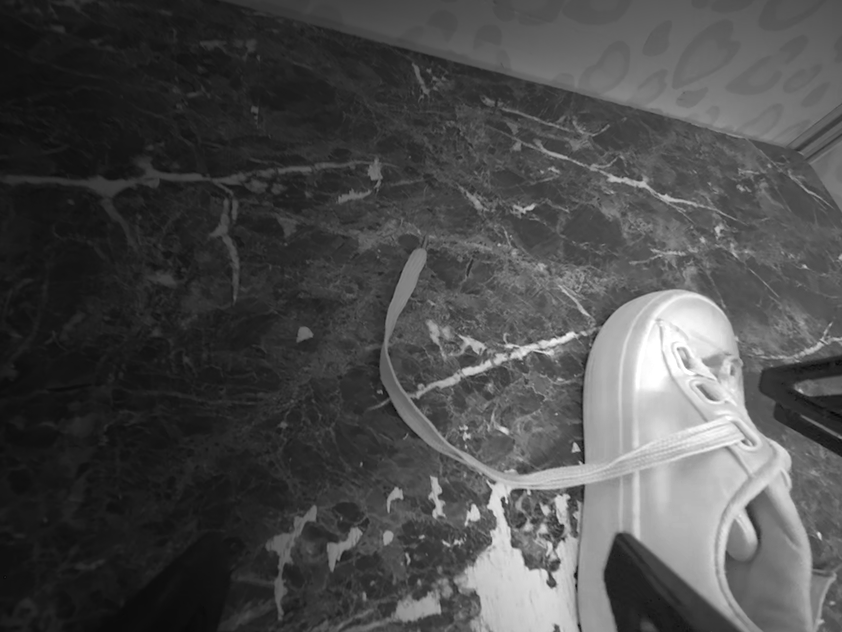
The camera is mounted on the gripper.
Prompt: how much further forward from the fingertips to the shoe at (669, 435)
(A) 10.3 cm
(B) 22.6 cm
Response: (A)

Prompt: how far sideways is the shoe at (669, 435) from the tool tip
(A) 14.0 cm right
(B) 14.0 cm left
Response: (A)

